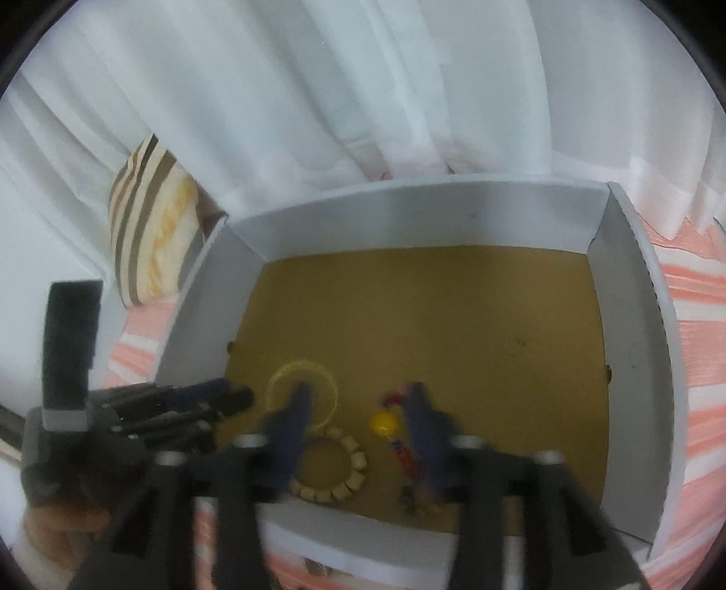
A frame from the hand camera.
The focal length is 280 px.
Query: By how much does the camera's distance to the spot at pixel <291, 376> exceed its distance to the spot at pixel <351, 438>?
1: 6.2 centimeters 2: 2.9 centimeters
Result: 1
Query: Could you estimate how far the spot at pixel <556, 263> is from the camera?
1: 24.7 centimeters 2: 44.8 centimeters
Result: 1
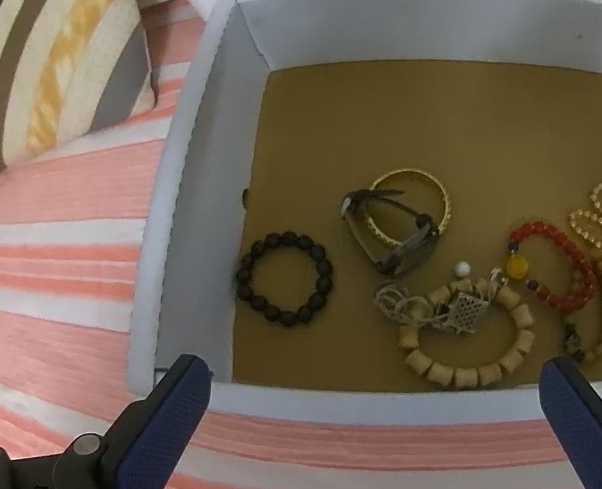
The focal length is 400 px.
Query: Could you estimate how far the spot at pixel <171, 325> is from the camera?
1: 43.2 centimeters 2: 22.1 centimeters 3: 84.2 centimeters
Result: 2
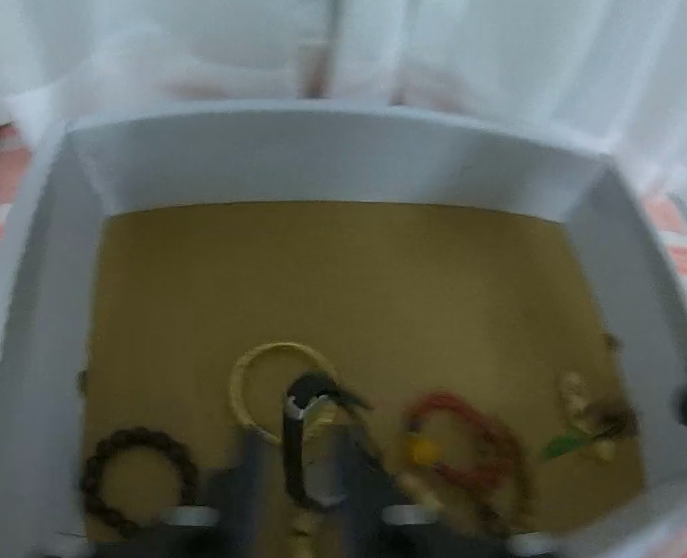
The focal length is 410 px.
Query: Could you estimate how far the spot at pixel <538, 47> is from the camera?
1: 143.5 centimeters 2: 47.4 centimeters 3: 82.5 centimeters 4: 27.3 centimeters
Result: 4
